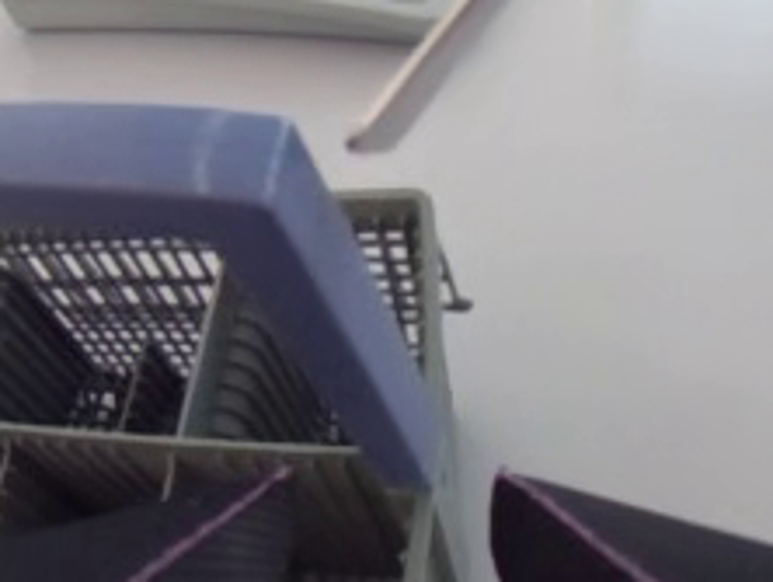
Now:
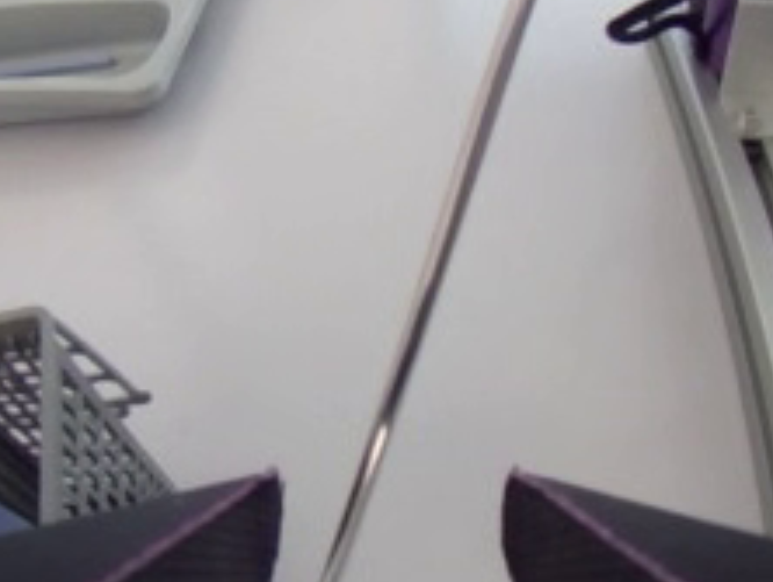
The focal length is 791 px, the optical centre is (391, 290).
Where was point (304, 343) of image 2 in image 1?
[587, 286]
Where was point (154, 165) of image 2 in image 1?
[435, 94]
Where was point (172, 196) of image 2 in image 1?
[454, 127]
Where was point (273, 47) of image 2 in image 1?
[553, 3]
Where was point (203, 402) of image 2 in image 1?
[482, 327]
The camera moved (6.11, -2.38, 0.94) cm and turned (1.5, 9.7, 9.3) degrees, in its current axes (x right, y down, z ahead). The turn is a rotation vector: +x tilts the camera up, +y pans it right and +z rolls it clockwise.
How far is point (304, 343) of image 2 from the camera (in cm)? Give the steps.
In image 1: (587, 286)
Lens distortion: small
Without the rotation = (587, 286) rotated by (-1.5, -9.7, -9.3) degrees = (448, 286)
Disparity in x = 448 - 304 = 144 px
Pixels from centre = 448 - 391 = 57 px
Depth = (focal length * move right - pixels from centre * move ahead) / disparity = (791 * 6.11 - 57 * 0.94) / 144 = (4833.01 - 53.58) / 144 = 4779.43 / 144 = 33.2 cm
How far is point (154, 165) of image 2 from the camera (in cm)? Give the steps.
In image 1: (435, 94)
Lens distortion: too large to triangulate
Depth ≈ 39.4 cm
